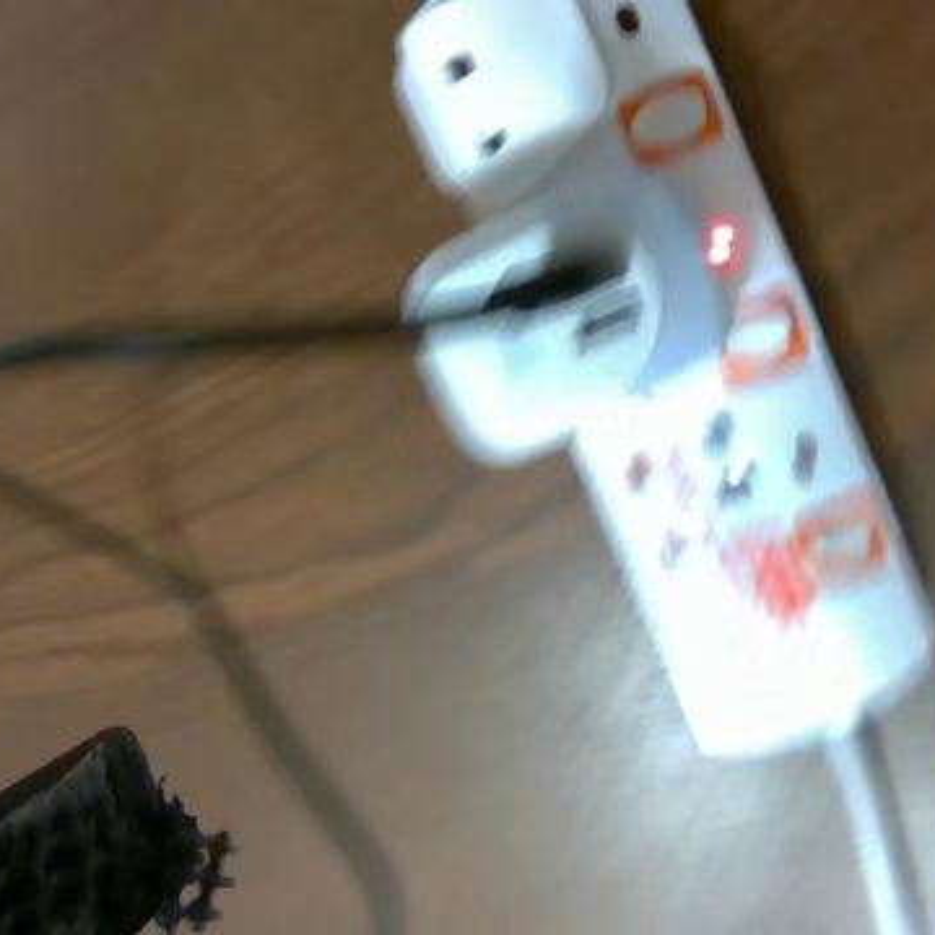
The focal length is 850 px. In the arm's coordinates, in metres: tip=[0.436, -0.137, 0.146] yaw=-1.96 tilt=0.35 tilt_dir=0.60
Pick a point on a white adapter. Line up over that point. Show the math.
White adapter: pixel (499, 76)
Going straight down, the gripper lands at: (699, 490)
Gap right in the picture ≈ -0.050 m
Gap up in the picture ≈ 0.098 m
Picture right, in the arm's axes = (cos(yaw), sin(yaw)) = (cos(-1.96), sin(-1.96)) = (-0.379, -0.925)
Picture up, in the arm's axes = (-sin(yaw), cos(yaw)) = (0.925, -0.379)
Move = gap right × picture right + gap up × picture up = -0.050 × (-0.379, -0.925) + 0.098 × (0.925, -0.379) = (0.110, 0.009) m
Target = tip + move = (0.436, -0.137) + (0.110, 0.009) = (0.546, -0.128) m
Length of the move = √(0.110² + 0.009²) = 0.110 m
Lined up before moving (within 0.02 m)? 0.110 ≥ 0.02, so no
